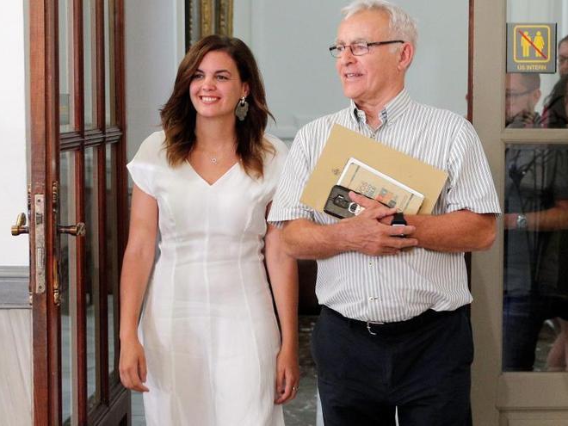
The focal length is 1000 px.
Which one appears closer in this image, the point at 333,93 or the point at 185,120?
the point at 185,120

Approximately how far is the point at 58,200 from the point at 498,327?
1.45m

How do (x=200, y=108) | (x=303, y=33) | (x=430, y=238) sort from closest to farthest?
(x=430, y=238) < (x=200, y=108) < (x=303, y=33)

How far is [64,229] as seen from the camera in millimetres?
2462

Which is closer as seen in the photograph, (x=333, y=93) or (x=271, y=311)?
(x=271, y=311)

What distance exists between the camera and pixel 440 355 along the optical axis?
2.35 meters

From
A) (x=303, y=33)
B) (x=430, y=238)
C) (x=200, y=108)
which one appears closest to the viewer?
(x=430, y=238)

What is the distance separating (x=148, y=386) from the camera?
280 cm

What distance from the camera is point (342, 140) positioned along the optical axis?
231cm

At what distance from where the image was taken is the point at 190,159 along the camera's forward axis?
2766 millimetres

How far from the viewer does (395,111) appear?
2399 millimetres

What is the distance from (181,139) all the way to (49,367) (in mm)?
722

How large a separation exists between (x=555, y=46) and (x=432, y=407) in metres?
1.27

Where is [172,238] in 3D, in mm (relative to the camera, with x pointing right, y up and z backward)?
(-305, -71, -2756)

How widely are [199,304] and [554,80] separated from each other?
4.20ft

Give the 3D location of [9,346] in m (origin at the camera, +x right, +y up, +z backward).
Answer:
(-0.78, -0.38, -2.88)

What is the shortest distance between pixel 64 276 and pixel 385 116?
1007 millimetres

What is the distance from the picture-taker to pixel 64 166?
2748 mm

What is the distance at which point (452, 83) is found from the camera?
25.2 feet

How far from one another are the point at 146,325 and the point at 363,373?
707 millimetres

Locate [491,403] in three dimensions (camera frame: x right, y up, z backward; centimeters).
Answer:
(66, -60, -315)

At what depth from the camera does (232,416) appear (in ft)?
8.87

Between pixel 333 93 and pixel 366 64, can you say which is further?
pixel 333 93
